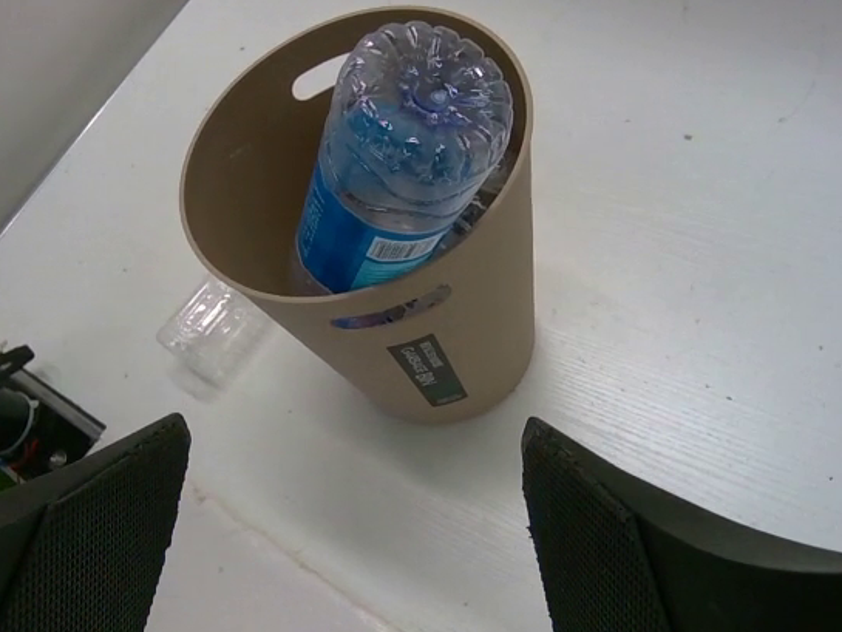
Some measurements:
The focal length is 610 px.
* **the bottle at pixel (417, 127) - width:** 5.8 centimeters
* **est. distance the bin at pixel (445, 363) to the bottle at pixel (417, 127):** 19.1 centimeters
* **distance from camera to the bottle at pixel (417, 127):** 20.1 centimeters
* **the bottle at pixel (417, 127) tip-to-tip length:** 10.3 centimeters
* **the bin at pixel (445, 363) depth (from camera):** 37.3 centimeters
